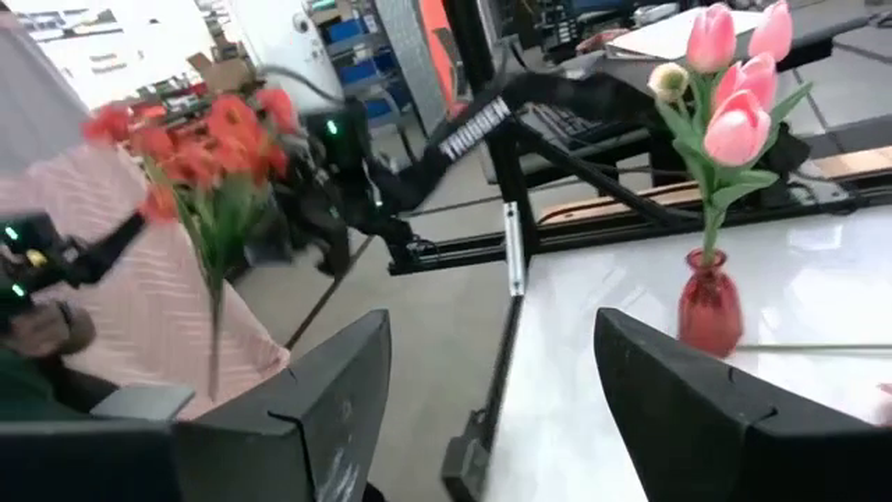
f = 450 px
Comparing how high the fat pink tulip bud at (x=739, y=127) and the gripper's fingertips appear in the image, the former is higher.
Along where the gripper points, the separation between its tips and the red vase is 30.1 centimetres.
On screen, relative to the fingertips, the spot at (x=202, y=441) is lower.
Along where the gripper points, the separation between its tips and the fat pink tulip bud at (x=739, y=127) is 20.2 centimetres.
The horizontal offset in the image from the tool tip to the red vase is 24.5 centimetres right.
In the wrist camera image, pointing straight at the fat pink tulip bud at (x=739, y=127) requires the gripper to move up.
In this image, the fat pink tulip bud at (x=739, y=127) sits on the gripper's right.
